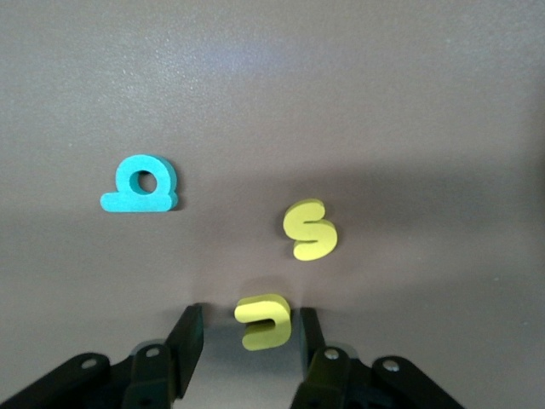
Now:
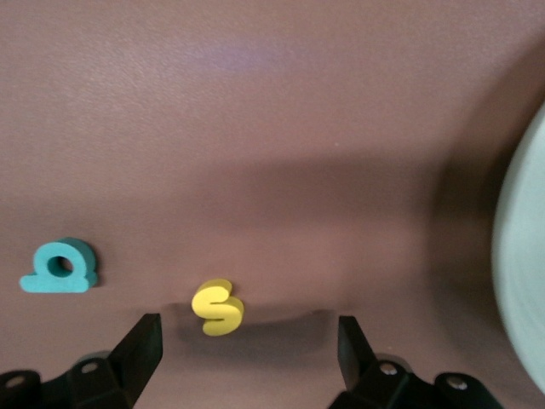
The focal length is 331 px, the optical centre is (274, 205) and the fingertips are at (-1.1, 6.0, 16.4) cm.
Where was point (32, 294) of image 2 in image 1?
[112, 214]
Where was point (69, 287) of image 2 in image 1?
[151, 206]
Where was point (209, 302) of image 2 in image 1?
[302, 220]
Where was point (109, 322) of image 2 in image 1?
[188, 250]
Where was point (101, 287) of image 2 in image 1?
[182, 210]
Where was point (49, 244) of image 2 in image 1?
[134, 156]
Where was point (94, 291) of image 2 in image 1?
[175, 215]
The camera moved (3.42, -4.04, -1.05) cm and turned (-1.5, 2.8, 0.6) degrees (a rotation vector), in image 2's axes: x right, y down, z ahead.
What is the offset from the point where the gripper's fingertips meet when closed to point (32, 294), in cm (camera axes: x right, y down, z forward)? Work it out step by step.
Same point in image 1: (112, 214)
Lens distortion: small
With the camera's turn undone = (112, 214) rotated by (1.5, -2.8, -0.6) degrees = (92, 207)
Shift in y = 207 - 294 = -87 px
Pixels from centre = 207 - 205 = 2 px
Depth = (focal length * move down - pixels from centre * move ahead) / shift = (331 * (-4.04) - 2 * (-1.05)) / (-87) = (-1337.24 - (-2.1)) / (-87) = -1335.14 / (-87) = 15.3 cm
Right of the camera ~ -11.3 cm
Down from the camera ~ 4.2 cm
From the fingertips = (right, down, depth) - fingertips = (-11.3, 4.2, 15.3) - (-1.1, 6.0, 16.4) = (-10.2, -1.8, -1.1) cm
Is that point where the fingertips would close? no
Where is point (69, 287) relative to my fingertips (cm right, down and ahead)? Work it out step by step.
Same point in image 1: (151, 206)
Lens distortion: small
With the camera's turn undone = (151, 206) rotated by (1.5, -2.8, -0.6) degrees = (132, 199)
Shift in y = 199 - 287 = -88 px
Pixels from centre = 199 - 205 = -6 px
Depth = (focal length * move down - pixels from centre * move ahead) / shift = (331 * (-4.04) - (-6) * (-1.05)) / (-88) = (-1337.24 - 6.3) / (-88) = -1343.54 / (-88) = 15.3 cm
Right of the camera = (x - centre x) * depth / focal length = (69 - 274) * 15.3 / 331 = -9.5 cm
Down from the camera = (y - centre y) * depth / focal length = (287 - 205) * 15.3 / 331 = 3.8 cm
From the fingertips = (right, down, depth) - fingertips = (-9.5, 3.8, 15.3) - (-1.1, 6.0, 16.4) = (-8.4, -2.2, -1.1) cm
Is that point where the fingertips would close? no
